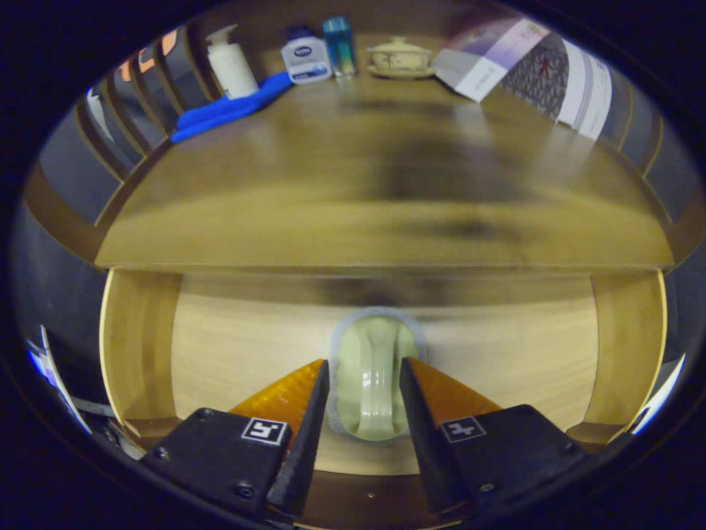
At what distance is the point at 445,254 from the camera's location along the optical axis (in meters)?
0.086

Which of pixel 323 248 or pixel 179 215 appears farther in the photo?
pixel 179 215

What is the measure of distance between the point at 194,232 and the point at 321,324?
133mm

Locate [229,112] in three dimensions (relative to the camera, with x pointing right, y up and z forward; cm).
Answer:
(-14.7, 20.2, 18.7)

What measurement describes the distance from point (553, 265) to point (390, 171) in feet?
0.305

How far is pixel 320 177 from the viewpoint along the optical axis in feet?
0.368

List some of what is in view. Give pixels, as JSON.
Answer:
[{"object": "white jar", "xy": [307, 59]}, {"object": "open wooden drawer", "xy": [136, 338]}, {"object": "blue bottle", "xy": [338, 46]}, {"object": "lidded ceramic bowl", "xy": [399, 57]}, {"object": "pale green glazed cup", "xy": [375, 346]}, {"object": "white pump bottle", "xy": [232, 62]}]

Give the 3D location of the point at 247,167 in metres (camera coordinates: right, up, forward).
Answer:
(-0.068, 0.071, 0.129)

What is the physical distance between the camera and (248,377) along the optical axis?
17.8cm

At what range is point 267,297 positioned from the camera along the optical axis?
211 millimetres

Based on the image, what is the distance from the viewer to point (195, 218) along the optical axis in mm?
113

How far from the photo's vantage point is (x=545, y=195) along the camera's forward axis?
9.1cm

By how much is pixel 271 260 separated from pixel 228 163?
10.8cm

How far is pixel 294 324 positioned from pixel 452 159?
0.188m

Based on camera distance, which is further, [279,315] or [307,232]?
[279,315]

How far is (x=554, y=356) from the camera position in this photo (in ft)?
0.476

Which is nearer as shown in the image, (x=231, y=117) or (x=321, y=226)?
(x=321, y=226)

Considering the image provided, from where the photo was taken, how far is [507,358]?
6.30 inches
